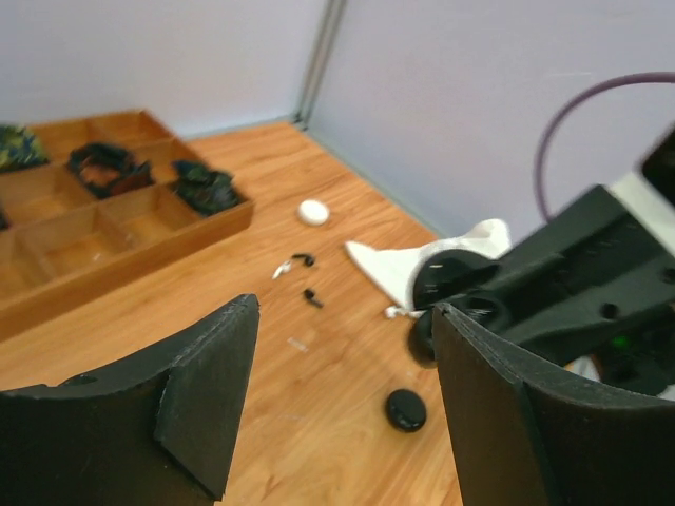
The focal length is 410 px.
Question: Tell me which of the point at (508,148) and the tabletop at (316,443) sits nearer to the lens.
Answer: the tabletop at (316,443)

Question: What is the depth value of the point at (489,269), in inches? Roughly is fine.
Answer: approx. 7 in

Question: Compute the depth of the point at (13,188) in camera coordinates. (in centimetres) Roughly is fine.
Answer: approx. 47 cm

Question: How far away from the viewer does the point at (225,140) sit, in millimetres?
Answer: approx. 750 mm

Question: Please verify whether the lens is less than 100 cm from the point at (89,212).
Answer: yes

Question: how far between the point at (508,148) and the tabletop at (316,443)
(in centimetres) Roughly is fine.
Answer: approx. 58 cm

